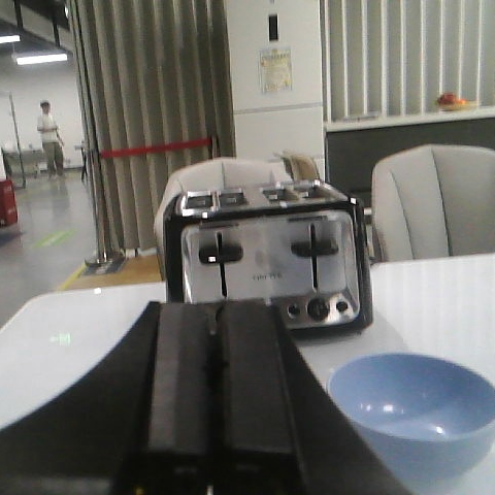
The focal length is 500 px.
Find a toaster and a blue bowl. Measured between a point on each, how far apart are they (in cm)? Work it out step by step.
Toaster: at (283, 242), depth ~ 62.7 cm
Blue bowl: at (425, 411), depth ~ 46.0 cm
Difference in the image plane ~ 18.0 cm
Depth difference = 62.7 - 46.0 = 16.7 cm
Distance = sqrt(difference in the image plane**2 + depth difference**2) = sqrt(18.0**2 + 16.7**2) = 24.6 cm
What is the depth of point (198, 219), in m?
0.625
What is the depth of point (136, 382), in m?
0.083
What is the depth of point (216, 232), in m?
0.625
